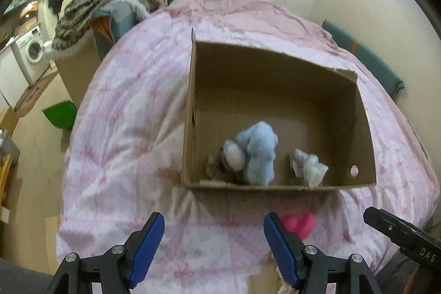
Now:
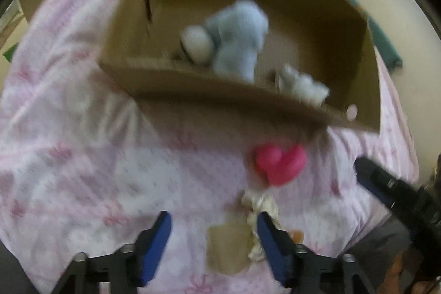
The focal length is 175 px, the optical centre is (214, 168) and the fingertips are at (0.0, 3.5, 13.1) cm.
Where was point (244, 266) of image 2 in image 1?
out of view
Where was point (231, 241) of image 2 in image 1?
[265, 284]
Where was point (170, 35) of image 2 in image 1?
[211, 138]
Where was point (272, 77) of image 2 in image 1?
[287, 161]
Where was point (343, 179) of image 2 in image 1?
[354, 226]
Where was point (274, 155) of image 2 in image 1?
[292, 223]
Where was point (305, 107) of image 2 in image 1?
[311, 190]
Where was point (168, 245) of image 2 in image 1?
[221, 289]
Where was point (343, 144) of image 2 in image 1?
[352, 198]
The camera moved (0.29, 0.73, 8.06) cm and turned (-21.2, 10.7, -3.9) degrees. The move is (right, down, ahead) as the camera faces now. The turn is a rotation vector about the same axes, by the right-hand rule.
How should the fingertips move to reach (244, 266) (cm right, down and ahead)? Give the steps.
In image 1: out of view, so can't triangulate
Depth ≈ 14.2 cm
Right of the camera ≈ 2.8 cm
Down from the camera ≈ 9.1 cm
Offset = (right, down, depth) − fingertips = (2.8, 9.1, 14.2) − (0.0, 3.5, 13.1) = (2.8, 5.6, 1.1) cm
Between the fingers? no
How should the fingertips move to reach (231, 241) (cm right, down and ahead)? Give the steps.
In image 1: (265, 284)
Lens distortion: too large to triangulate
Depth ≈ 14.9 cm
Right of the camera ≈ 1.6 cm
Down from the camera ≈ 6.7 cm
Offset = (right, down, depth) − fingertips = (1.6, 6.7, 14.9) − (0.0, 3.5, 13.1) = (1.6, 3.2, 1.8) cm
Between the fingers? no
